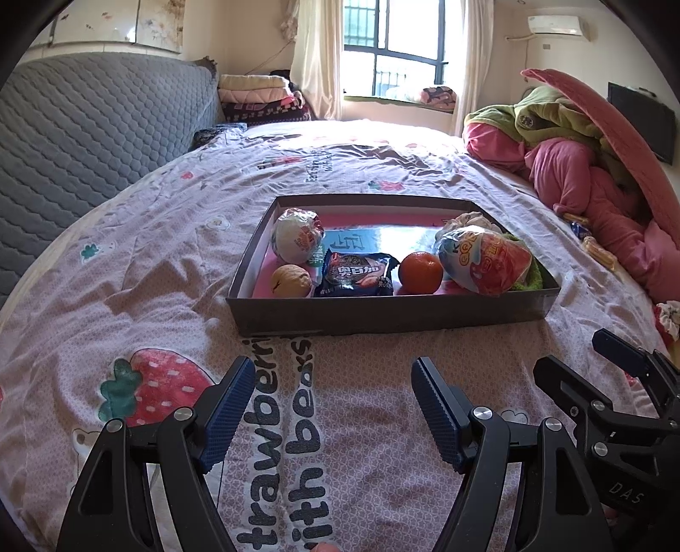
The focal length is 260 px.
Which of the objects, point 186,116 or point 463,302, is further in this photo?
point 186,116

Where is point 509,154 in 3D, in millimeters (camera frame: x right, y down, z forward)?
(640, -503, 712)

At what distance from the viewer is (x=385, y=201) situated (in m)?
0.364

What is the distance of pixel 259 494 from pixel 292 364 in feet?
0.304

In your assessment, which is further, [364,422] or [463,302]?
[463,302]

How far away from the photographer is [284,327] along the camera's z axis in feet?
0.641

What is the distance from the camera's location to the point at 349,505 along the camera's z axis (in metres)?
0.106

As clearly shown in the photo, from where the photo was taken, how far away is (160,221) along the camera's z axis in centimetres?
34.6

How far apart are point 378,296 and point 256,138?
3.192 feet

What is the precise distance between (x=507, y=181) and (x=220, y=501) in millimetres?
923

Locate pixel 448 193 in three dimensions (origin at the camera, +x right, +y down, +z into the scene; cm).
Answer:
(22.9, -19.9, 47.3)

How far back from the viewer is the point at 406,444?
0.440 feet

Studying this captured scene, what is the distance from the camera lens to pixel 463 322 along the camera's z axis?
19.8 centimetres

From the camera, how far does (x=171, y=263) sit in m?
0.251

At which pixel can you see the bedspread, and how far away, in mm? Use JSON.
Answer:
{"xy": [127, 271], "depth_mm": 248}

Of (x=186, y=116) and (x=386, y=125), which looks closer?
(x=186, y=116)

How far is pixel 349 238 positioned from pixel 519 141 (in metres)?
0.909

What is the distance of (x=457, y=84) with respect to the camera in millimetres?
2095

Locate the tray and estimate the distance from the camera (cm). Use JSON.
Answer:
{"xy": [382, 316], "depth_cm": 19.0}
